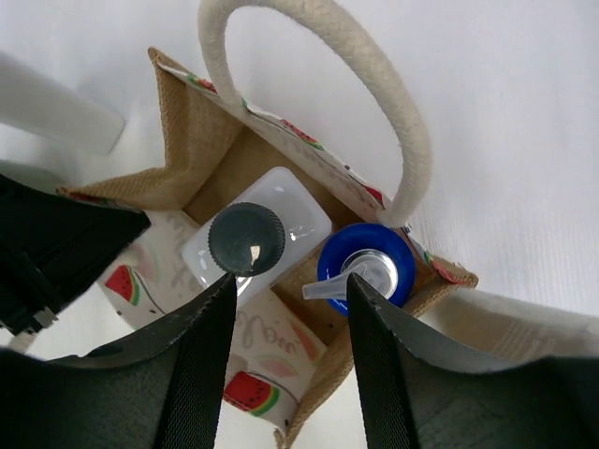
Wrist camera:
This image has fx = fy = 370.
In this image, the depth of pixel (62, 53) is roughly 38.4 centimetres.
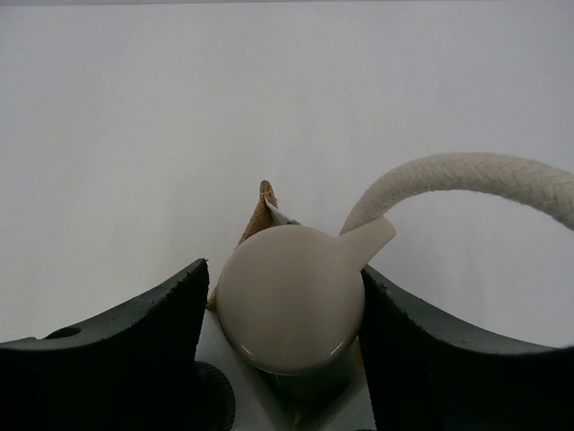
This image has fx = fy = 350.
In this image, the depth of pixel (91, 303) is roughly 32.1 centimetres.
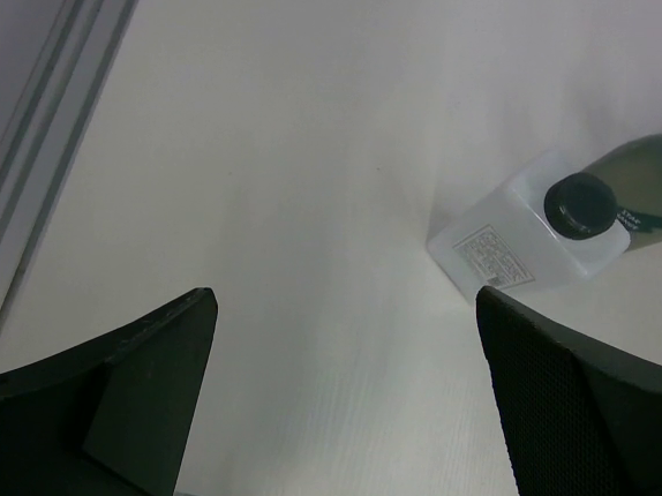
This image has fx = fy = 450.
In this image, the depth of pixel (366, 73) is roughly 44.0 centimetres.
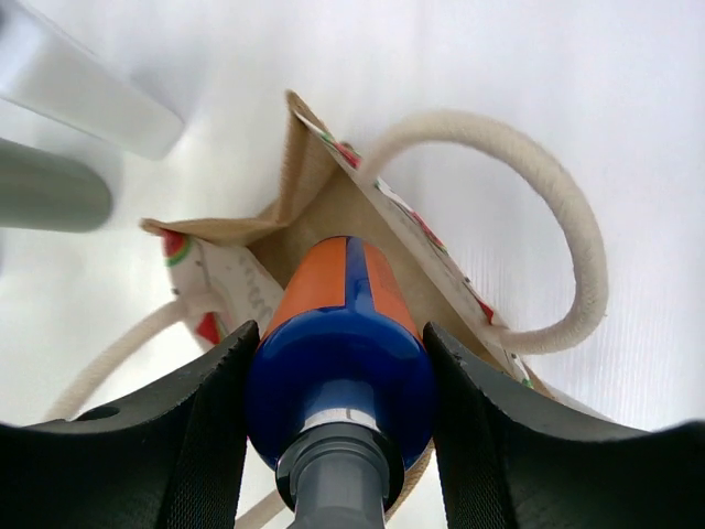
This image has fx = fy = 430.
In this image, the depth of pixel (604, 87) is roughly 36.1 centimetres.
